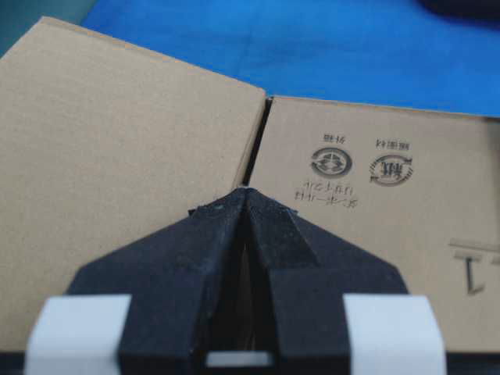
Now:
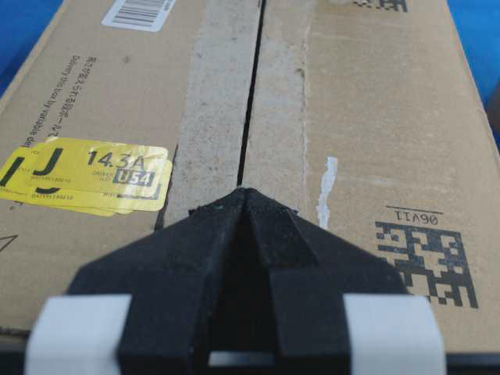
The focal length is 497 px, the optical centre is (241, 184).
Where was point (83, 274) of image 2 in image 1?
on the gripper
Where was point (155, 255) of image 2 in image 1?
on the gripper
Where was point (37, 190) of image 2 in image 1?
out of view
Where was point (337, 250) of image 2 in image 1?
on the gripper
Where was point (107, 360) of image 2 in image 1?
on the gripper
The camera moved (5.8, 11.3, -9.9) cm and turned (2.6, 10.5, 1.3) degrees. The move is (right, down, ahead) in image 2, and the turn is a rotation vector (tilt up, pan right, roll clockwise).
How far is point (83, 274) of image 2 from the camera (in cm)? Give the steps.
In image 1: it moves with the camera, so can't triangulate
Depth by eye: about 7.6 cm
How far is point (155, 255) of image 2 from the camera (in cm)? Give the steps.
In image 1: it moves with the camera, so can't triangulate
Depth by eye: about 8.6 cm
